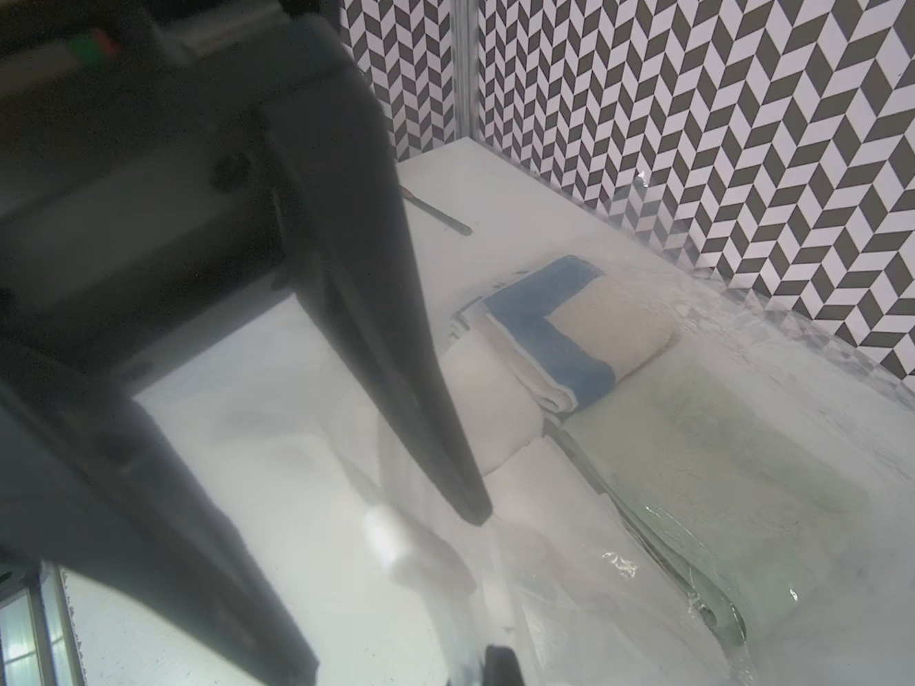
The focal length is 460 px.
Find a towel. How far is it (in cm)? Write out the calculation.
Pixel: (569, 325)
Edge pixels: (519, 278), (623, 377)
Apparent size = sqrt((623 - 519)^2 + (377 - 278)^2) = 144 px
True size: about 16.9 cm
Distance = focal length * true size / apparent size = 460 * 16.9 / 144 = 54.0 cm
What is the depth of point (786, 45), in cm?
41.1
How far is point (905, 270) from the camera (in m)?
0.41
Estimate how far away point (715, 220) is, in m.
0.53
